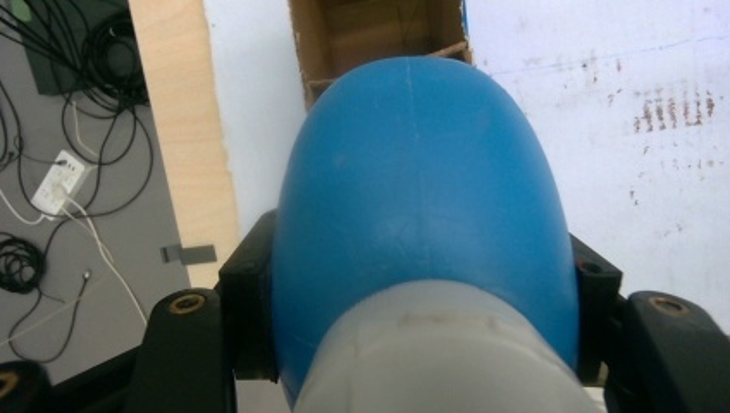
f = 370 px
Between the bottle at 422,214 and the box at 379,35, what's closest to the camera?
Closer: the bottle
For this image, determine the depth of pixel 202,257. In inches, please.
The depth is 17.9 inches.
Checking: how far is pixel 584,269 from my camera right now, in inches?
3.1 inches from the camera.
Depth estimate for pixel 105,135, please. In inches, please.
44.3 inches from the camera.
